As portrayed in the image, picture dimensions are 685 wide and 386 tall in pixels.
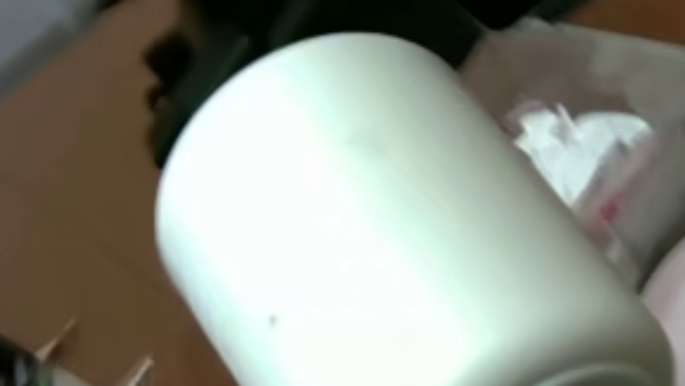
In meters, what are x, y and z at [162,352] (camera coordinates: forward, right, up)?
(0.964, -0.220, -0.199)

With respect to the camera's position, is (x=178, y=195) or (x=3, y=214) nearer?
(x=178, y=195)

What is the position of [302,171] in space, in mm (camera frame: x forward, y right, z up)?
(126, -6, 3)

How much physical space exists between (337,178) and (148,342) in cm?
92.6

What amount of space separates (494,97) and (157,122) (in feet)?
1.924

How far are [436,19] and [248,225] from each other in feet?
0.386

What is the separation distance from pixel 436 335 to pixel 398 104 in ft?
0.152

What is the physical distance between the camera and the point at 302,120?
0.132 meters

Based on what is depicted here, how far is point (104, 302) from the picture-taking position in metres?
0.956

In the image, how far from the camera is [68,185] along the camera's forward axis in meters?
0.883

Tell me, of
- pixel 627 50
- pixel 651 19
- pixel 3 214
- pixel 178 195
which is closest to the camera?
pixel 178 195

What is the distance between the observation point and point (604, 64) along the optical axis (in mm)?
577

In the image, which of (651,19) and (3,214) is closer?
(651,19)

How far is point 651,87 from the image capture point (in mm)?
544

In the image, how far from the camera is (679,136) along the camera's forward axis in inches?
18.33

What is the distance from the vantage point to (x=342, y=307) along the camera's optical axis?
11.1 cm

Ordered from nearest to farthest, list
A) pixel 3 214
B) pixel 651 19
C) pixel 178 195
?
pixel 178 195, pixel 651 19, pixel 3 214

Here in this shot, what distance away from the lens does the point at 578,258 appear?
112 mm

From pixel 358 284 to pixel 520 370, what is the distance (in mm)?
27

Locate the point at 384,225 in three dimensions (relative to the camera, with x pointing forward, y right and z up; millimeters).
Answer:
(116, 7, -5)

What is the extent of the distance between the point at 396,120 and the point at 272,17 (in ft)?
0.293

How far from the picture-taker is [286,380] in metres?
0.113
